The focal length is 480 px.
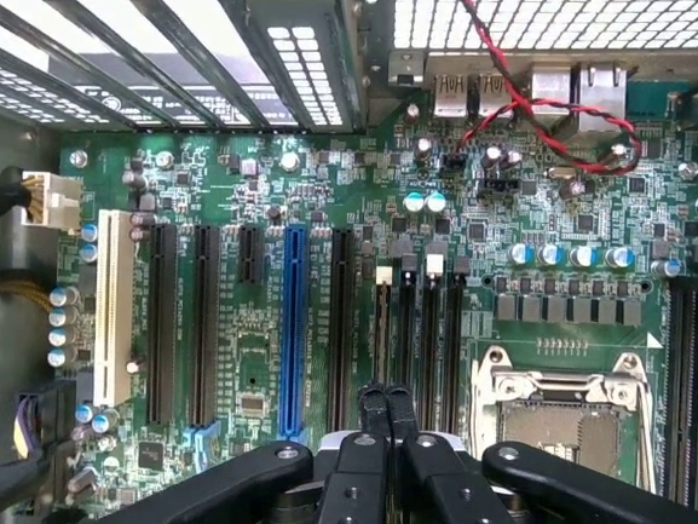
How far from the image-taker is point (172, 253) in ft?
0.700

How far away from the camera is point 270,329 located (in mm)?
215

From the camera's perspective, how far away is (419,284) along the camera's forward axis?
20.8 centimetres

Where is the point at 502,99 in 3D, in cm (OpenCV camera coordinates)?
(6.2, -6.5, 19.2)

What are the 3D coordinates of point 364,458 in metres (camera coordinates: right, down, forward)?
(0.003, 0.042, 0.101)

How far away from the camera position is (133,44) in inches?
5.27

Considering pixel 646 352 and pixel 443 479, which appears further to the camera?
pixel 646 352

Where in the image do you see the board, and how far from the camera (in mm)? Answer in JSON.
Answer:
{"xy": [263, 373], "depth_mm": 215}

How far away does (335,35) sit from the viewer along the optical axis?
12.2cm

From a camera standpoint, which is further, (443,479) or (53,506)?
(53,506)

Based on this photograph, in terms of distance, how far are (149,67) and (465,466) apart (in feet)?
0.474

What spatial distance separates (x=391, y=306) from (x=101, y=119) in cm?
14.9

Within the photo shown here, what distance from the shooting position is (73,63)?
0.146m

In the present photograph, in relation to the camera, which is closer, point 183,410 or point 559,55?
point 559,55

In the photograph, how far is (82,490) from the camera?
214 millimetres

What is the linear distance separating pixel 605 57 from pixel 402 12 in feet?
0.260

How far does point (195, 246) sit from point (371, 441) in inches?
5.06

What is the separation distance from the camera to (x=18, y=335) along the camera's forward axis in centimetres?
20.7
